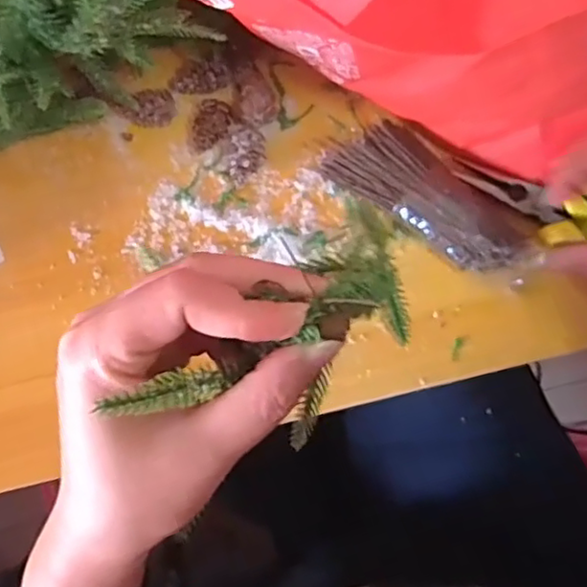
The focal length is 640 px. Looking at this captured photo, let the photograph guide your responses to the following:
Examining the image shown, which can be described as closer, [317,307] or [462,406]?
[317,307]

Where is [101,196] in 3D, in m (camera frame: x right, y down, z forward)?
(-0.122, -0.062, 0.384)

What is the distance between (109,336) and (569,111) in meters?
0.294

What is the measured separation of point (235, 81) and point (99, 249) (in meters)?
0.139

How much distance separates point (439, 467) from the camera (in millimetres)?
426

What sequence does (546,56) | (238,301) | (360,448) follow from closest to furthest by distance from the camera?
1. (238,301)
2. (546,56)
3. (360,448)

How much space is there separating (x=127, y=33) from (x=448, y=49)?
0.166m

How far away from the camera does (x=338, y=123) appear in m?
0.407

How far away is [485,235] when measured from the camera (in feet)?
1.266

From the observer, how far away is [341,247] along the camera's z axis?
0.395 m

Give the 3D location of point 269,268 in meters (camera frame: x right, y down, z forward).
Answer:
(-0.009, -0.009, 0.208)

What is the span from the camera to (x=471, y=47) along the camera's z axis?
0.873 ft

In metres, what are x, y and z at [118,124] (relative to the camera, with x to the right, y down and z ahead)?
(-0.113, -0.109, 0.390)

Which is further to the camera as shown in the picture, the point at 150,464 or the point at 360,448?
the point at 360,448

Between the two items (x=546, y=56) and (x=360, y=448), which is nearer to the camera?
(x=546, y=56)

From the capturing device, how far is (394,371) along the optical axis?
392 millimetres

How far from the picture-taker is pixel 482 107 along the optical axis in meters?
0.363

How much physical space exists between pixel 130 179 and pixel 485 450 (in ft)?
0.948

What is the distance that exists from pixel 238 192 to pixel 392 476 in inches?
8.13

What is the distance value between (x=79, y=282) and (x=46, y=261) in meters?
0.025

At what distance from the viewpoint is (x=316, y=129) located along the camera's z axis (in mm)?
405

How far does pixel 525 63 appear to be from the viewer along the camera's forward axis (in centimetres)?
33.3

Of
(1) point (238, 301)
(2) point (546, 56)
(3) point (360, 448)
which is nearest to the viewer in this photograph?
(1) point (238, 301)
